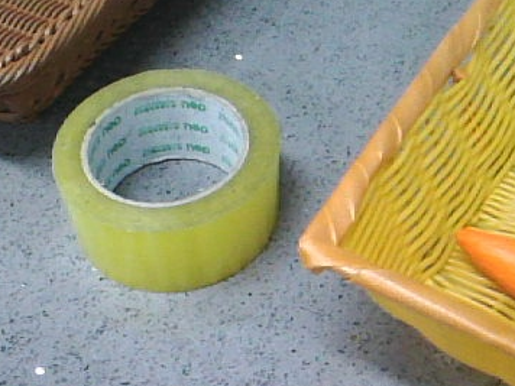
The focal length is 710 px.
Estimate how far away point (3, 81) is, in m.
0.361
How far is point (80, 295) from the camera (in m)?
0.359
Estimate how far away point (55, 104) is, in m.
0.442
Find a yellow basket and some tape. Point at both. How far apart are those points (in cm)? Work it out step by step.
Yellow basket: at (509, 140), depth ≈ 35.9 cm
Tape: at (156, 116), depth ≈ 38.0 cm
Gap across the image ≈ 17.8 cm
Depth gap = 38.0 - 35.9 = 2.1 cm
Distance = √(gap across the image² + depth gap²) = √(17.8² + 2.1²) = 17.9 cm
